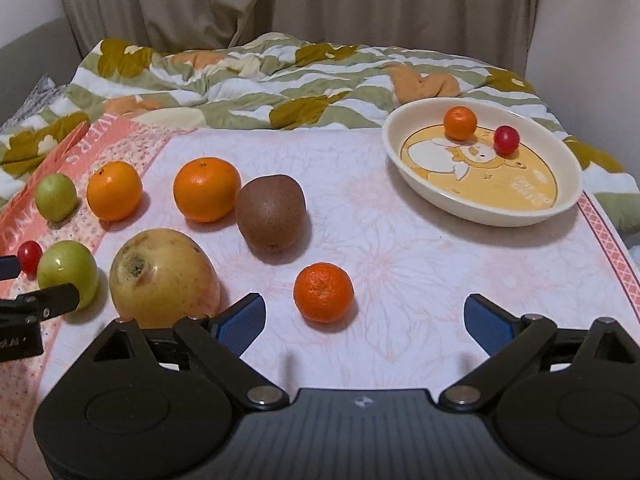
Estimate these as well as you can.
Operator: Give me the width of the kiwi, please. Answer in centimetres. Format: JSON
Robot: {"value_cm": 5.1}
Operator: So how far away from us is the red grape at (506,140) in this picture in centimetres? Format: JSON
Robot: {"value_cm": 32.4}
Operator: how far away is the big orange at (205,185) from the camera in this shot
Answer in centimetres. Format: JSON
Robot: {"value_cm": 23.7}
